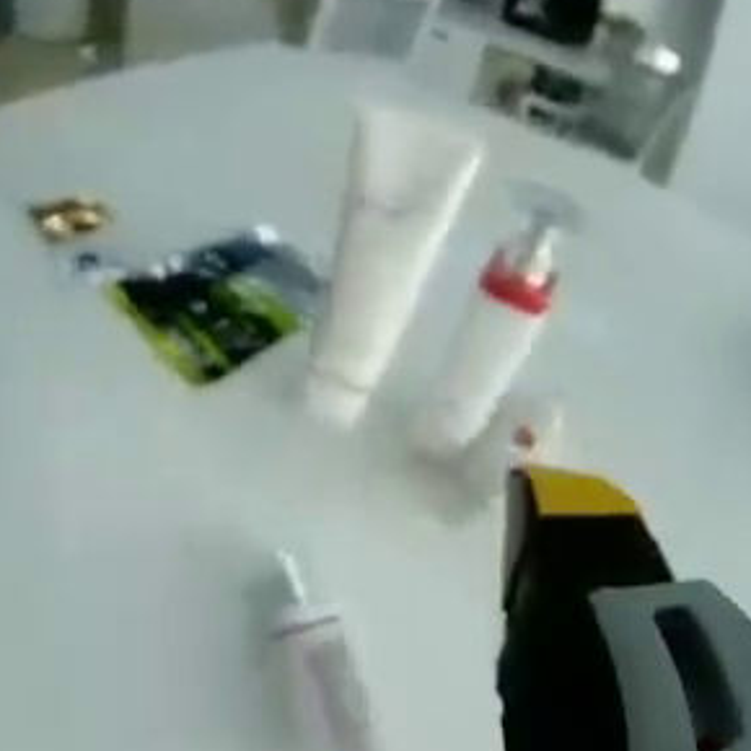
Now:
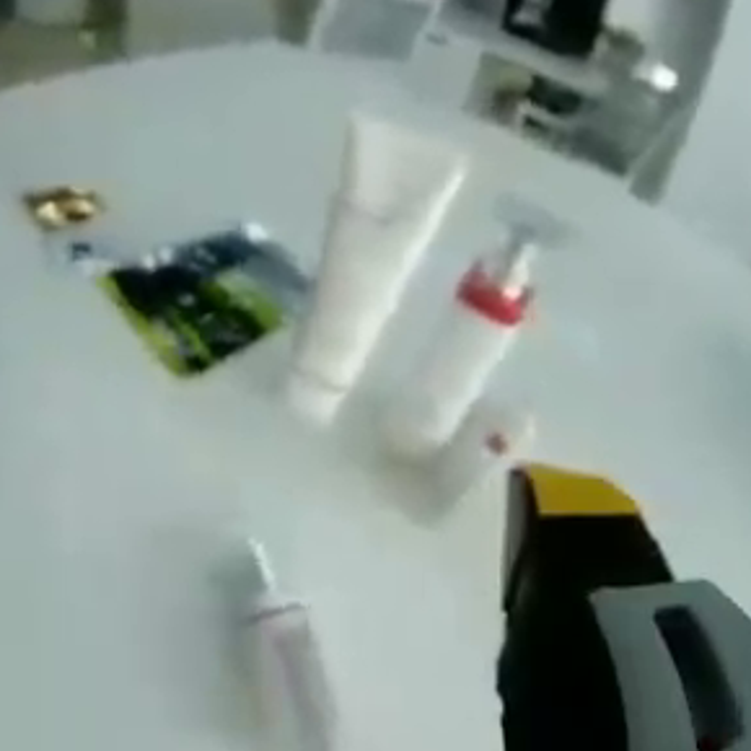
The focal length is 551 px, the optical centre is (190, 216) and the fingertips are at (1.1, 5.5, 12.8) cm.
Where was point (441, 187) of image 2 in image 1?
[457, 174]
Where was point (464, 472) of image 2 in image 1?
[492, 470]
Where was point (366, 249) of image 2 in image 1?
[382, 244]
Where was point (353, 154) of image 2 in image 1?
[363, 147]
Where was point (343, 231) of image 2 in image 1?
[357, 227]
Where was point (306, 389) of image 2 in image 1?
[326, 391]
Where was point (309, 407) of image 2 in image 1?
[329, 410]
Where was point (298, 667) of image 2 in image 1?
[333, 681]
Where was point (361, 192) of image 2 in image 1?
[374, 184]
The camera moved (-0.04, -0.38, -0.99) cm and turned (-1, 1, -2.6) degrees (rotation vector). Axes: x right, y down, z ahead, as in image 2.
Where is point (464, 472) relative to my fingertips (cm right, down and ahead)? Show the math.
In image 1: (492, 470)
Lens distortion: too large to triangulate
Estimated depth ≈ 26.3 cm
Right of the camera ≈ 15.7 cm
Down from the camera ≈ 14.7 cm
From the fingertips = (right, down, depth) − fingertips = (15.7, 14.7, 26.3) − (1.1, 5.5, 12.8) = (14.6, 9.2, 13.5) cm
Would closing now pinch that exact spot? no
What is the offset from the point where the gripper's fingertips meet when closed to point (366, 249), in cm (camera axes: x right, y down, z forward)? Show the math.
In image 1: (382, 244)
Lens distortion: small
With the camera's turn undone = (382, 244) rotated by (1, -1, 2.6) degrees = (370, 243)
Parallax in y = 243 − 249 = -6 px, too small to triangulate
Estimated depth ≈ 26.0 cm
Right of the camera ≈ 8.6 cm
Down from the camera ≈ 1.7 cm
From the fingertips = (right, down, depth) − fingertips = (8.6, 1.7, 26.0) − (1.1, 5.5, 12.8) = (7.5, -3.8, 13.2) cm
Would closing now pinch that exact spot? no
